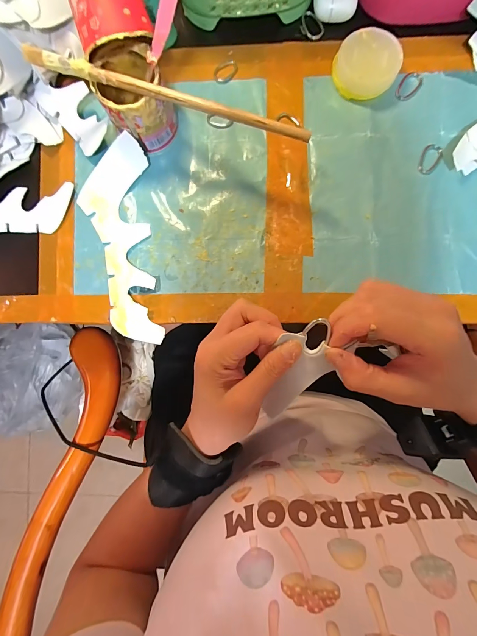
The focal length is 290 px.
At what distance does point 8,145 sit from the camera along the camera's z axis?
0.321m

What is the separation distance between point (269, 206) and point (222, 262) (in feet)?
0.266

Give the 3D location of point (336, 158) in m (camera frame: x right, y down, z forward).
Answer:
(0.108, -0.175, 0.320)

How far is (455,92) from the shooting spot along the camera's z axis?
0.319 meters

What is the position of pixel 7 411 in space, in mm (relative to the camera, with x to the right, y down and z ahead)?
(-725, 294, 914)

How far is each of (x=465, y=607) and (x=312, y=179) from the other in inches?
13.89

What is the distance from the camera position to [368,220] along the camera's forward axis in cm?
31.7

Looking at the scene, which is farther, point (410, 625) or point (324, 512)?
point (324, 512)

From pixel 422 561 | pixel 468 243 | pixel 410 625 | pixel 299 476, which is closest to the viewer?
pixel 410 625

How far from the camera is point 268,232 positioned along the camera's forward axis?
324mm

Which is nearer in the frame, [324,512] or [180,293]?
[324,512]

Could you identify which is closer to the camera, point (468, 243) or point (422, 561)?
point (422, 561)

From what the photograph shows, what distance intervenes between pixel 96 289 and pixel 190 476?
22.1 cm

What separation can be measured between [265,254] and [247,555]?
0.262m

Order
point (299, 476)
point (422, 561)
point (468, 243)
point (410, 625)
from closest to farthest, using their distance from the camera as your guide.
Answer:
point (410, 625)
point (422, 561)
point (299, 476)
point (468, 243)

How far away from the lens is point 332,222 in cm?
32.1

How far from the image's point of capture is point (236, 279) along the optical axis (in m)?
0.325

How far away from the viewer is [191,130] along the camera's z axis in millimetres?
329

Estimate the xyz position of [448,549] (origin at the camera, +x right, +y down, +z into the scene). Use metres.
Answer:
(0.128, 0.141, 0.178)

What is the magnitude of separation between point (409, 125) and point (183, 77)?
0.257 metres

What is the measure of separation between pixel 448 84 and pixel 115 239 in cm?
40.6

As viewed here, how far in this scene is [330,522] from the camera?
199 mm

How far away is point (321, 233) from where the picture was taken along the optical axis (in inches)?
12.69
